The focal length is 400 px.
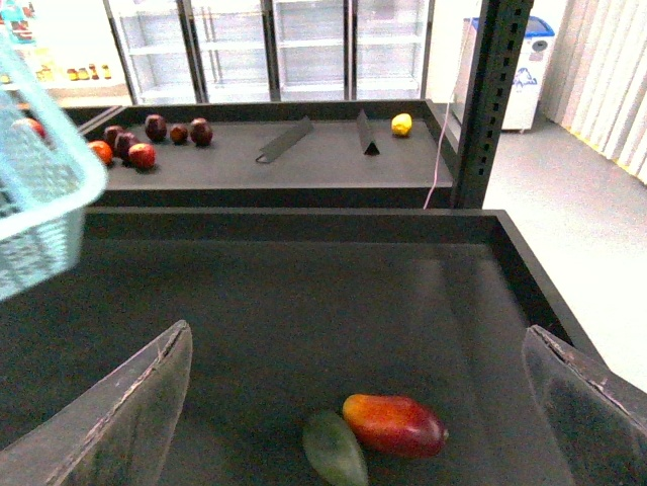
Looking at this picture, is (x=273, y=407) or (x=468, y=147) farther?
(x=468, y=147)

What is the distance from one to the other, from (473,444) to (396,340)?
0.628ft

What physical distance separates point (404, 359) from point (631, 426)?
552 millimetres

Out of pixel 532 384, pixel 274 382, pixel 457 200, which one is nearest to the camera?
pixel 532 384

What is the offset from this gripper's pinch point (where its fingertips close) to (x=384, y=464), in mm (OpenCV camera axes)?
(62, 226, 360)

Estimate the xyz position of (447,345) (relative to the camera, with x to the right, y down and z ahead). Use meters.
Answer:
(0.192, 0.152, 0.623)

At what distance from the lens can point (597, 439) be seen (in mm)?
75

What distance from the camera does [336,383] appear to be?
561 mm

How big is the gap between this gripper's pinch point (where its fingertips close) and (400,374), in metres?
0.51

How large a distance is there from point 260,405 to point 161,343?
0.49m

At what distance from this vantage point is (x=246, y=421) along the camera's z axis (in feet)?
1.69

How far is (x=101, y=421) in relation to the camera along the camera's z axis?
0.216ft

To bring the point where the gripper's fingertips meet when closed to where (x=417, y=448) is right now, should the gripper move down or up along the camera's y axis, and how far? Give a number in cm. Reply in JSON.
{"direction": "down", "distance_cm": 20.4}

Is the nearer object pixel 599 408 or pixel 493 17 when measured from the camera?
pixel 599 408

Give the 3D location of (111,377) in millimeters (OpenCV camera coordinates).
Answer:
(-40, 24, 75)

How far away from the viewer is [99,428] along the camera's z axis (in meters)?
0.07

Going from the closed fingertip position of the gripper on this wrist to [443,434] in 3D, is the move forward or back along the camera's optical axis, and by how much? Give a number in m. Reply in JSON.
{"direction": "forward", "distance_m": 0.360}

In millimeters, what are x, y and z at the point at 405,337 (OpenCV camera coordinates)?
(131, 143, 641)

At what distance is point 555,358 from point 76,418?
0.09m

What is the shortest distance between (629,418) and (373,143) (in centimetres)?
123.7

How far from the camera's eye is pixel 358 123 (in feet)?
4.86

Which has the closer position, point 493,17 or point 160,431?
point 160,431

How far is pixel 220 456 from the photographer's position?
47.6cm

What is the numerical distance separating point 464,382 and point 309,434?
23.2 cm

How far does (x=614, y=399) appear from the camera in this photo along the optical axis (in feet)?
0.24

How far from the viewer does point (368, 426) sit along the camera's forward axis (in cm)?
47.4

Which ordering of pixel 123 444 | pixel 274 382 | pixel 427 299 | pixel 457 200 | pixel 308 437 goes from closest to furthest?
pixel 123 444, pixel 308 437, pixel 274 382, pixel 427 299, pixel 457 200
